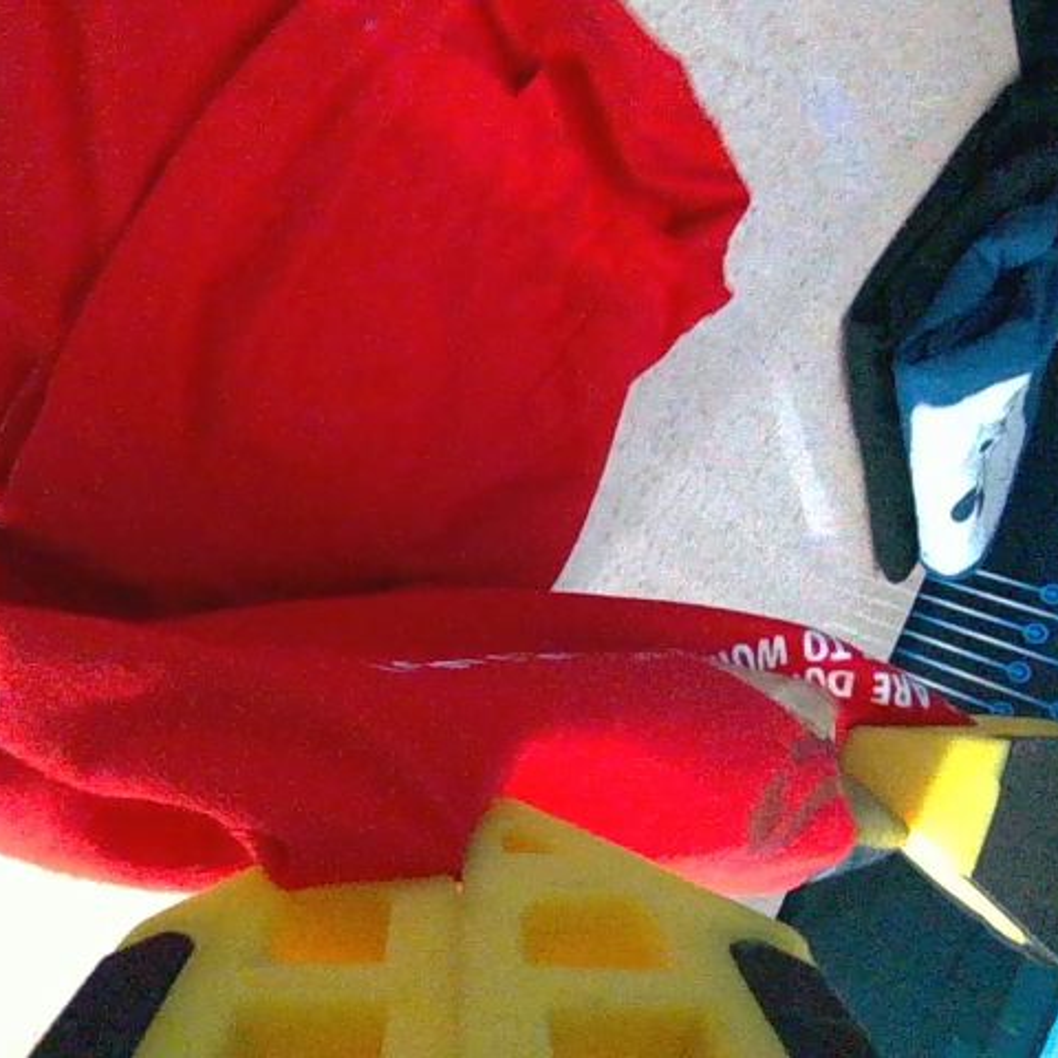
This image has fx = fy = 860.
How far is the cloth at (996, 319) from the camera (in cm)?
52.0
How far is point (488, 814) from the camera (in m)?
0.084
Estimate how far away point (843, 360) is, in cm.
51.2
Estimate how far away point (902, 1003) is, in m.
0.694
